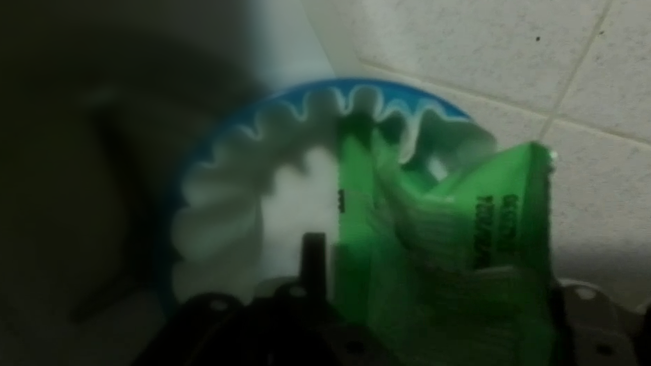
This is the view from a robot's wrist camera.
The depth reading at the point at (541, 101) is 230 millimeters.
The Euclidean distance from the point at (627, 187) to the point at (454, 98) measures 90 millimeters.
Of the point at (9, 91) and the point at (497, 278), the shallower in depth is the point at (497, 278).
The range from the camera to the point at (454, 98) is 236 millimeters.
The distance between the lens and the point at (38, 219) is 255 millimeters.
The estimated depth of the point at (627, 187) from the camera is 241 millimeters.
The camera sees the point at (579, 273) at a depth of 269 millimeters.
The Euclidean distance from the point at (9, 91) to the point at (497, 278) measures 211 millimeters.
